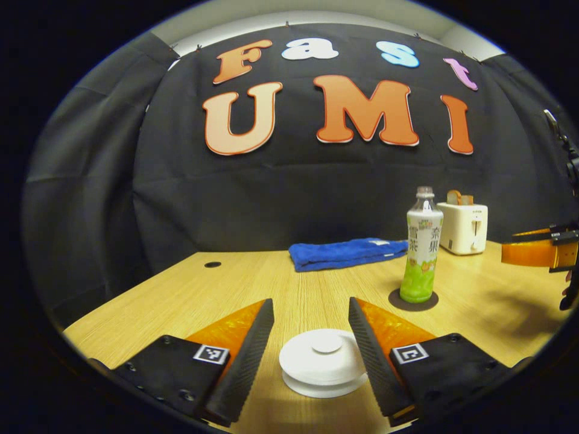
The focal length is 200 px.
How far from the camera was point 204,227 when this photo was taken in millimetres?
669

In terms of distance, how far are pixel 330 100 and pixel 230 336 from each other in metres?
0.69

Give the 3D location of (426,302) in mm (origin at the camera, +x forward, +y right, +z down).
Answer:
(236, 229, 166)

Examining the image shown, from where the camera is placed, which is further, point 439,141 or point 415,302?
point 439,141

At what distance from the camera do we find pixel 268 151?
1.937 feet

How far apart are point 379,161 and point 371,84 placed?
1.120 feet

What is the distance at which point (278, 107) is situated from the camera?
1.821ft

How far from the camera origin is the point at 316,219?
2.032ft

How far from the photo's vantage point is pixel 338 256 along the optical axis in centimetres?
48.2

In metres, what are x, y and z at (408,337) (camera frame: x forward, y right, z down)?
(0.070, 0.062, 0.075)

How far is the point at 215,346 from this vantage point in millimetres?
77

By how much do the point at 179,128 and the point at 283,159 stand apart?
0.46 meters

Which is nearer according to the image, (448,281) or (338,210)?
(448,281)

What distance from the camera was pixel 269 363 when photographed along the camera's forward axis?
0.549 feet

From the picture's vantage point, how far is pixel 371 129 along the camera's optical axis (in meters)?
0.52

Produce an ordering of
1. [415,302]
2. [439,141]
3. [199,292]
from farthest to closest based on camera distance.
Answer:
[439,141], [199,292], [415,302]

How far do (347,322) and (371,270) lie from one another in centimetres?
21.8
